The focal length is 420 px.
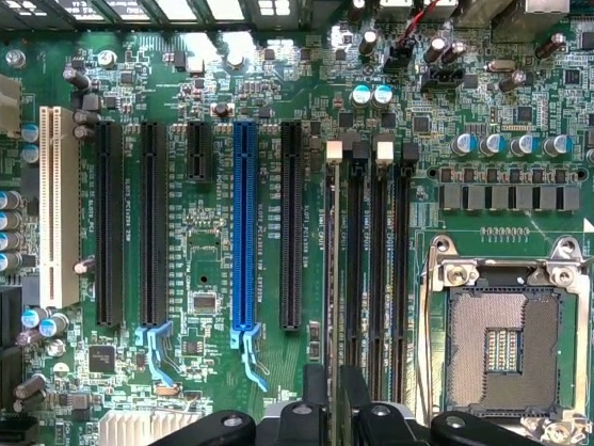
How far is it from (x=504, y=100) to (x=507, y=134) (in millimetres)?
15

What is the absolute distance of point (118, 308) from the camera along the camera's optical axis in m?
0.189

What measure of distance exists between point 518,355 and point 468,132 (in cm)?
10.3

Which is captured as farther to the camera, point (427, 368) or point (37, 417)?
point (37, 417)

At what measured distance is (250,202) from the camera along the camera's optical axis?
0.596 feet

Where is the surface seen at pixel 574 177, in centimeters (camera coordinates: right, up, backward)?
(12.4, 2.0, -18.5)

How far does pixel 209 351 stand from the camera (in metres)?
0.193

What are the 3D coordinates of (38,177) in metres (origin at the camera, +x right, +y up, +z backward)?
(-0.115, 0.020, -0.187)

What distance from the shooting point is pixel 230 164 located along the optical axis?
0.190 metres

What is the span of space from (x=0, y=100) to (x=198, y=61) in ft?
0.275

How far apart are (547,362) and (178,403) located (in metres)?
0.169

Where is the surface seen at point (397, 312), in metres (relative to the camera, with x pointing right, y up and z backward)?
(0.045, -0.040, -0.188)

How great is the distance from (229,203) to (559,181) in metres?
0.148

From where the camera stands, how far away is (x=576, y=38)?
0.604 feet

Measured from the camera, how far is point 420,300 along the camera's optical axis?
188mm

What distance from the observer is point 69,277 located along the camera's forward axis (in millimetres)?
184

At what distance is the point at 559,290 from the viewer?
18.3cm

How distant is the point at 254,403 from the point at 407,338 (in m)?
0.076

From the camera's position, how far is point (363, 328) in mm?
189
